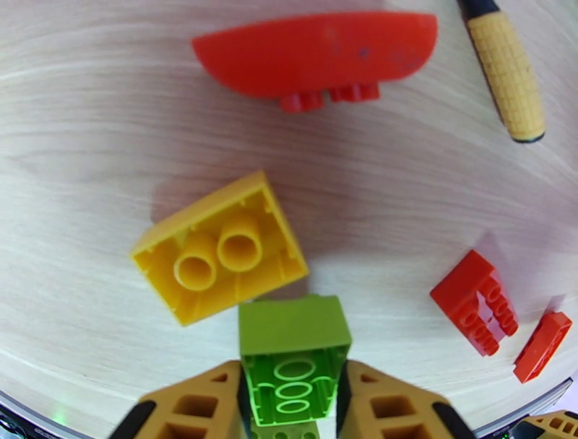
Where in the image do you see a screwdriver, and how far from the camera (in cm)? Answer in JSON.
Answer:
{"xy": [506, 72], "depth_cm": 7.9}

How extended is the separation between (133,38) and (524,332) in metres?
0.298

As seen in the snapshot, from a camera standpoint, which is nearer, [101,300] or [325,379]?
[325,379]

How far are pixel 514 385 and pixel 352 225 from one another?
291 mm

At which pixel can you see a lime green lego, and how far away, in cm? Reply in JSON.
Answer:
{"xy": [293, 338], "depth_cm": 8.0}

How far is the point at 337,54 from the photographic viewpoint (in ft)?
0.202

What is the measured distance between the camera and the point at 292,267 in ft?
0.302

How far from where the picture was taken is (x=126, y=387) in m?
0.138

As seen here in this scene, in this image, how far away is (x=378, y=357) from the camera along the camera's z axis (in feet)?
0.482

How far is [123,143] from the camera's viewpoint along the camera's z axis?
0.091m

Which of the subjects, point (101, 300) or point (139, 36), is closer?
point (139, 36)

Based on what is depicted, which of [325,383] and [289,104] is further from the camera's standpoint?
[325,383]

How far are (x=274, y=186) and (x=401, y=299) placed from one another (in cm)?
7.9

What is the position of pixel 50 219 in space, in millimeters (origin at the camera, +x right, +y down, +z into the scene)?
(-102, -2, 96)

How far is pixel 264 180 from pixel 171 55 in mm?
54

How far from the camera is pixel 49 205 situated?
0.309 feet

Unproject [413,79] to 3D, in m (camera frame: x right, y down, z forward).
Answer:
(0.045, -0.053, 0.095)

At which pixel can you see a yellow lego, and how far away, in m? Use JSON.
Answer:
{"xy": [220, 249], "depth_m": 0.086}

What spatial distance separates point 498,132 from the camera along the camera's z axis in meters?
0.106

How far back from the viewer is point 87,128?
86mm
